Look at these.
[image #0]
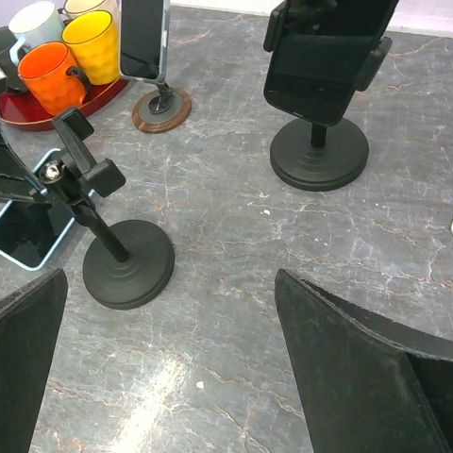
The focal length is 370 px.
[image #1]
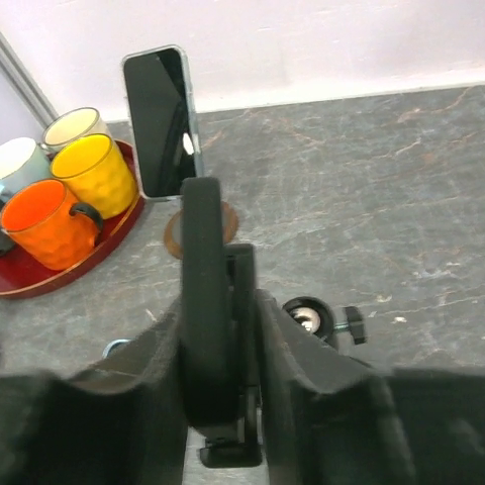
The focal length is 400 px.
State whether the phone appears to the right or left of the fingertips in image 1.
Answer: left
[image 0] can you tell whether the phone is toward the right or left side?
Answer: left
